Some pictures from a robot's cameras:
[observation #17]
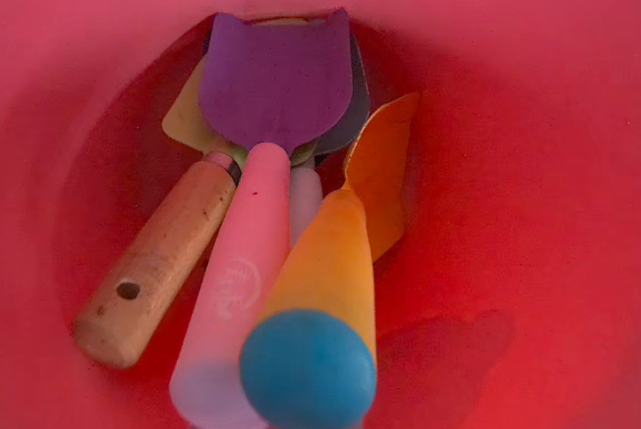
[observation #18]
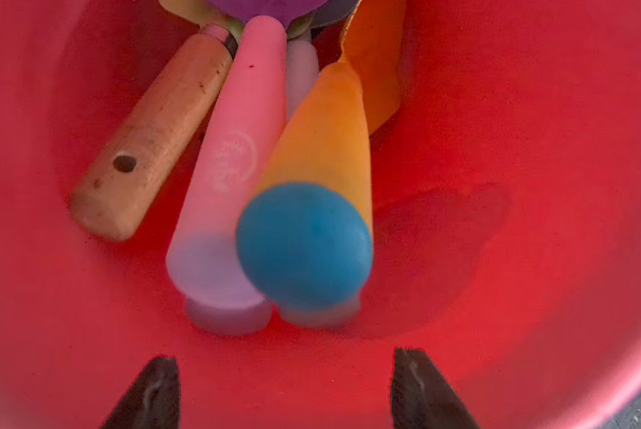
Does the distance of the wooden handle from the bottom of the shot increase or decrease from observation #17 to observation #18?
Increase.
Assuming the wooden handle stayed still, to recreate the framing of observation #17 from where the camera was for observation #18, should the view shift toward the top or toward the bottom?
Toward the top.
